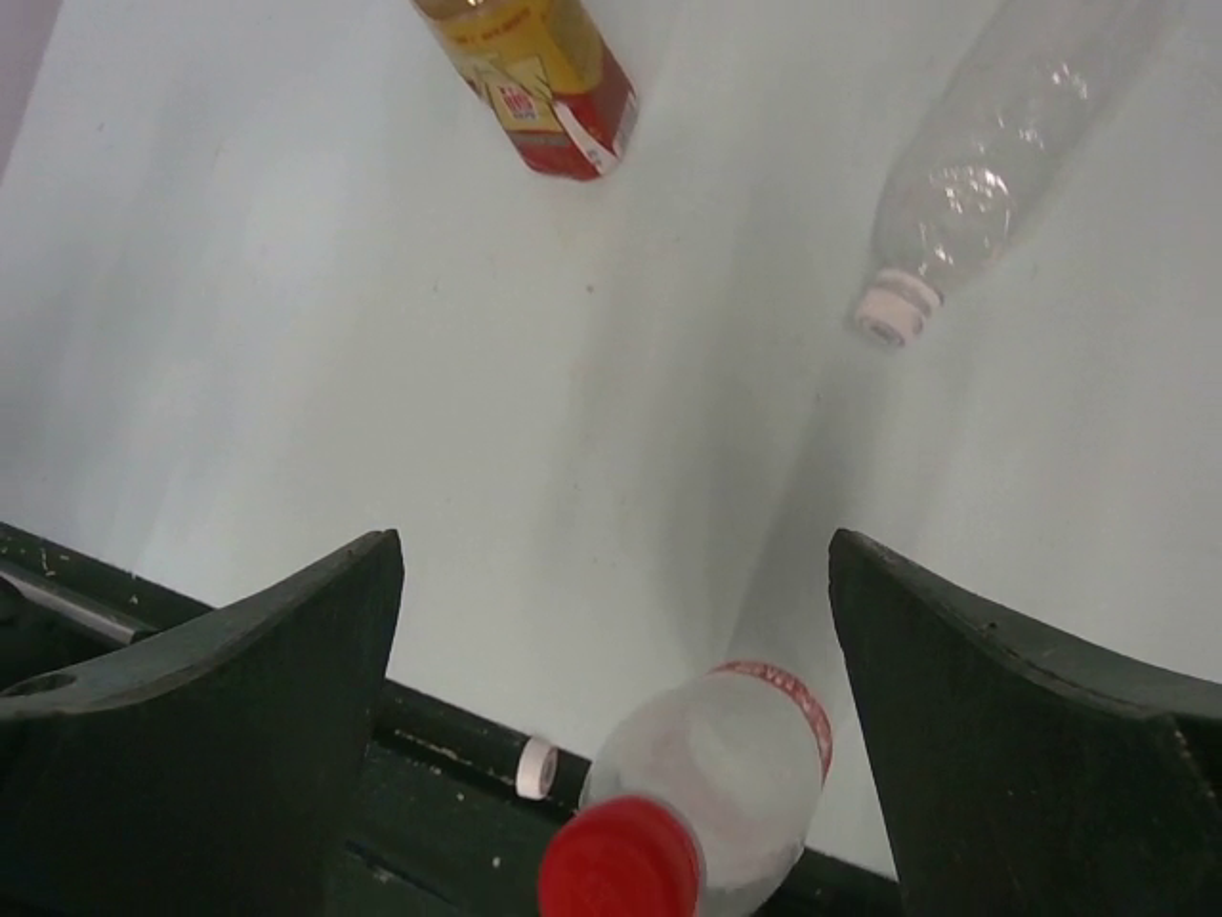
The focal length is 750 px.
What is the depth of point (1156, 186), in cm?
33.9
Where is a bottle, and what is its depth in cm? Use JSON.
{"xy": [1051, 62], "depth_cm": 36.2}
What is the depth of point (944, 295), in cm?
32.8
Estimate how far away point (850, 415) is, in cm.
36.9
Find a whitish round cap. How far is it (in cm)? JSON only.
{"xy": [898, 304], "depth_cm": 32.7}
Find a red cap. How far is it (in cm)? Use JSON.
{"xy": [621, 860], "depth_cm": 14.7}
